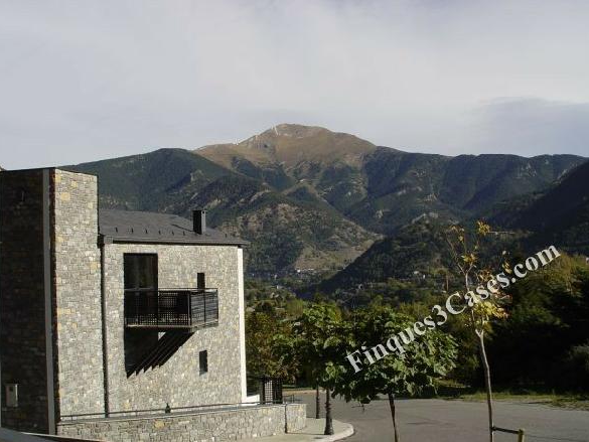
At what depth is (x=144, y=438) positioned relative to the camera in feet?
46.5

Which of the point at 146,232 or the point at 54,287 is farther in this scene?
the point at 146,232

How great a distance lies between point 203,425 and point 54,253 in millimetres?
5544

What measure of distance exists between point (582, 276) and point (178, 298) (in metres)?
25.0

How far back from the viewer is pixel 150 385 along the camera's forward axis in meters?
16.7

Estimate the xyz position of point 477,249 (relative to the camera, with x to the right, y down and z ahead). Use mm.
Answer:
(3231, 498, 10948)

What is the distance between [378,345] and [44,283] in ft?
24.4

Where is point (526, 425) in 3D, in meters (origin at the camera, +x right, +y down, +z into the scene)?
(7.09, 6.26, 19.02)

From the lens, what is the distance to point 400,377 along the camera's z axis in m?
12.7

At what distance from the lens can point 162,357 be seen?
17.0m

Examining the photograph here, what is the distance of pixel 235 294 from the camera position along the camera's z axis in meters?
21.7

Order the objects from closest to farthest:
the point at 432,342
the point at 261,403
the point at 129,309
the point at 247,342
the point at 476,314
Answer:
the point at 476,314, the point at 432,342, the point at 129,309, the point at 261,403, the point at 247,342

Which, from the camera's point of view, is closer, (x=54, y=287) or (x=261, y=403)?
(x=54, y=287)

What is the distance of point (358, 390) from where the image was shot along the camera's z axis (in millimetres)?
13084

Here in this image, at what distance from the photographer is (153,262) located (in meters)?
17.3

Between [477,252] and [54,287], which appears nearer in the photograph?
[477,252]

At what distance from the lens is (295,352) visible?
17125mm

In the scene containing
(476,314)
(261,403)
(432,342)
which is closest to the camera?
(476,314)

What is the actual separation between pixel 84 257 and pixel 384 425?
474 inches

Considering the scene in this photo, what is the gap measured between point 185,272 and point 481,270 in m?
10.3

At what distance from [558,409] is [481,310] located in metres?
15.3

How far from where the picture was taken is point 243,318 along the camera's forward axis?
22.4m

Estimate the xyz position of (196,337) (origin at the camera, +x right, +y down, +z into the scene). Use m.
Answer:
(-3.03, 3.63, 19.30)
